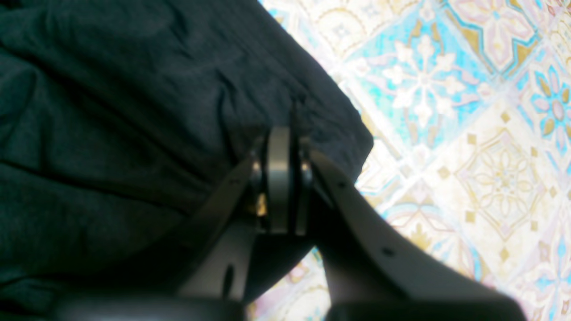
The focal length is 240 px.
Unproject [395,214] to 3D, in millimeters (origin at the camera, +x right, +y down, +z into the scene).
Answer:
(68, 33, 151)

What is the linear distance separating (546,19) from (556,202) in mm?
150

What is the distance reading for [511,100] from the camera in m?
0.18

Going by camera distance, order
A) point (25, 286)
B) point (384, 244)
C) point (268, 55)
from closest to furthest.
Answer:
point (384, 244) → point (25, 286) → point (268, 55)

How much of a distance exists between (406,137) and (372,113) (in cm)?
2.7

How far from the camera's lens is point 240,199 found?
0.252ft

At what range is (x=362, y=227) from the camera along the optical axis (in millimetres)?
64

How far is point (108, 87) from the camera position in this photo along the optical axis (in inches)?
4.81

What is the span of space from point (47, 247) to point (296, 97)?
0.14 metres

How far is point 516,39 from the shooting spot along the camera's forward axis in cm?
18.7

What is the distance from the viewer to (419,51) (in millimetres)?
171

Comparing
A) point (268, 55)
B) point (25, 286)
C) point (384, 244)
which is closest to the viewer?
point (384, 244)

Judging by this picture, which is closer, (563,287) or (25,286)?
(25,286)

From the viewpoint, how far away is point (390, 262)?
0.05m

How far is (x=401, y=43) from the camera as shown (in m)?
0.17

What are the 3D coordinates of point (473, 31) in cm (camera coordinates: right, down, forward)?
(14.1, -9.7, 18.1)

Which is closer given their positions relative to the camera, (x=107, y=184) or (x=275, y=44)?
(x=107, y=184)

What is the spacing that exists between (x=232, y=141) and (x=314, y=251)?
78 mm

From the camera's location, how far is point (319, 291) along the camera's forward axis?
13.8 centimetres

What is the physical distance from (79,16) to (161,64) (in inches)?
1.85

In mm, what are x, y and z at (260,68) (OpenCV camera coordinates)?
(-15, -56, 149)

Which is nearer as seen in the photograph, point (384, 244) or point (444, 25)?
point (384, 244)

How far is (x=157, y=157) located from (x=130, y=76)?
0.05m
